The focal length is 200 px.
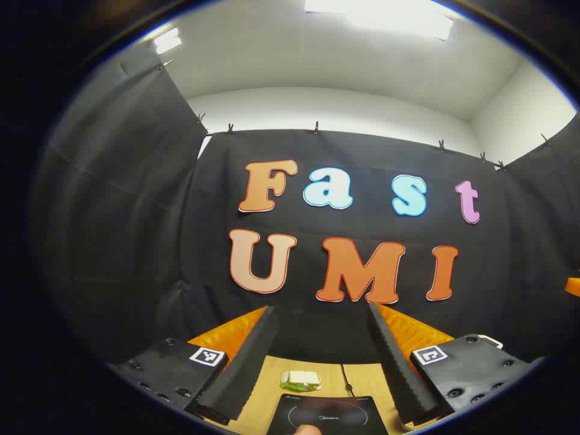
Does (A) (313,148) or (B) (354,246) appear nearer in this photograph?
(B) (354,246)

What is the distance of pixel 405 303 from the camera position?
63.5 centimetres

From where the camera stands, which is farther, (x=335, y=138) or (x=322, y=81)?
(x=322, y=81)

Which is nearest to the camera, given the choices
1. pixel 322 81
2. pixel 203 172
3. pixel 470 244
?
pixel 470 244

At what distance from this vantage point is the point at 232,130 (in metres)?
1.04

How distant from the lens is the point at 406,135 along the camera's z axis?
169.9 centimetres

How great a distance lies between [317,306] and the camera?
2.296ft

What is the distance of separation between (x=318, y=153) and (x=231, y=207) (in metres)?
0.50

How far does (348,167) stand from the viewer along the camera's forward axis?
81.1 centimetres

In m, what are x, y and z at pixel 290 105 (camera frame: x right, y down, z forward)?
(-0.048, -1.560, 2.008)

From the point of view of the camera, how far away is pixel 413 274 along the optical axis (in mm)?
644

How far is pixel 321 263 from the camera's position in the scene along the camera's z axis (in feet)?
2.37

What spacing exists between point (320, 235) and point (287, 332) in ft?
1.66

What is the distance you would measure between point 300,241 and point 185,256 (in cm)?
54.4

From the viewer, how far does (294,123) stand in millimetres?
1920

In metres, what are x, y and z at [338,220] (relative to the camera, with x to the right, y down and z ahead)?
(0.193, 0.013, 0.750)

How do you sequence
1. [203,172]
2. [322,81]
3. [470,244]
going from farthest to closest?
[322,81] → [203,172] → [470,244]

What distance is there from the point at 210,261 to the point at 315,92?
2.48 metres

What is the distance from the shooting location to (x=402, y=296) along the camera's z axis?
0.64 metres

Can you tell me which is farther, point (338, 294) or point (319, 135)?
point (319, 135)

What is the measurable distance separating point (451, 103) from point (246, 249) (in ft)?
10.38

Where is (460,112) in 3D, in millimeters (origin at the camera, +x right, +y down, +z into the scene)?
(2353, -1764, 1521)

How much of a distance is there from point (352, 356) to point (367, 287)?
16.27 inches
